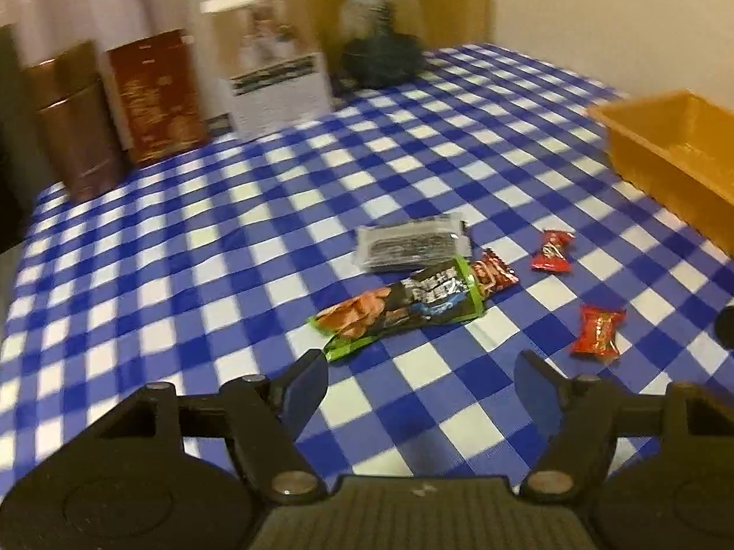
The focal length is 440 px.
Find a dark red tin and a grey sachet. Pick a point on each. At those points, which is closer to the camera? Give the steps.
Dark red tin: pixel (157, 95), depth: about 45.0 cm
Grey sachet: pixel (410, 247), depth: about 32.7 cm
Comparison: 32.7 < 45.0
Closer to the camera: grey sachet
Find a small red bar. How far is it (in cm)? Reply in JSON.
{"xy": [494, 272], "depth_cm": 31.0}
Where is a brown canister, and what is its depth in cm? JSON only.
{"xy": [75, 116], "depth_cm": 38.5}
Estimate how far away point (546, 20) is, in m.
0.68
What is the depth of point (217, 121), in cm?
57.0
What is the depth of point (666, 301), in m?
0.29
